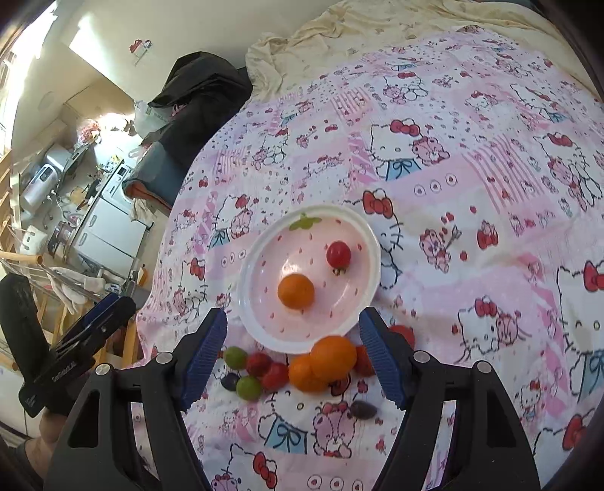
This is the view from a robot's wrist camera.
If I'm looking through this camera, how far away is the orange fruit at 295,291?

about 26.0 cm

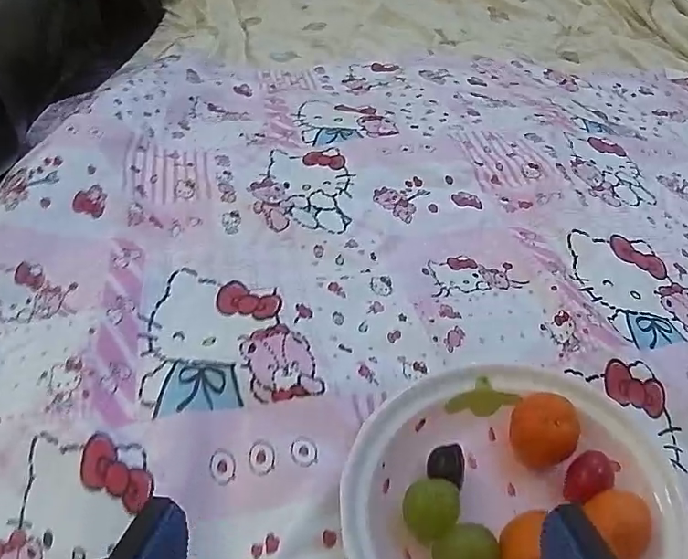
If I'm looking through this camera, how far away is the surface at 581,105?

about 71.5 cm

